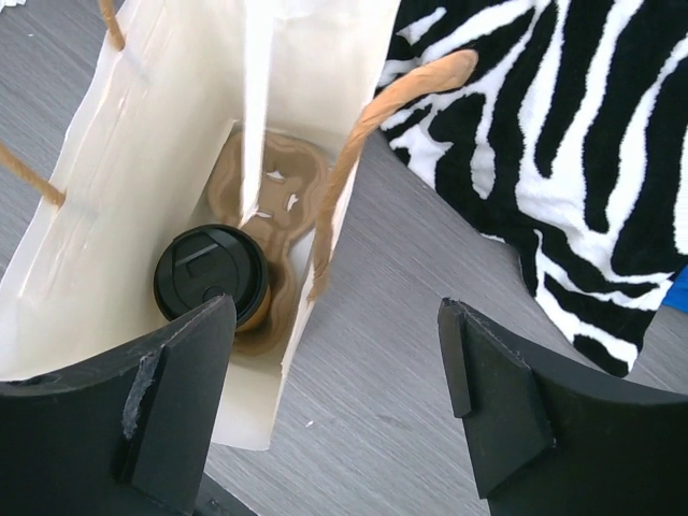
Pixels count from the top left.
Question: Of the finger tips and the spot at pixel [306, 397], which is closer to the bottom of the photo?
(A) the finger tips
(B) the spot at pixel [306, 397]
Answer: (B)

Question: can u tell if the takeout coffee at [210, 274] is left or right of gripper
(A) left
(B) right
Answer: (A)

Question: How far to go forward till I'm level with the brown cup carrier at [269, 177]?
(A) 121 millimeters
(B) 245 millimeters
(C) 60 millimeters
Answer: (B)

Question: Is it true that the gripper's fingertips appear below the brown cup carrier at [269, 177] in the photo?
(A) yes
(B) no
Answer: (A)

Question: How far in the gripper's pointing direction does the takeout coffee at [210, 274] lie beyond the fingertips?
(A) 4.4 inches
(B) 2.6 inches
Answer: (A)

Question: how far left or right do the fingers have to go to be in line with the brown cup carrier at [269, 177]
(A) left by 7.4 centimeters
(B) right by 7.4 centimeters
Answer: (A)

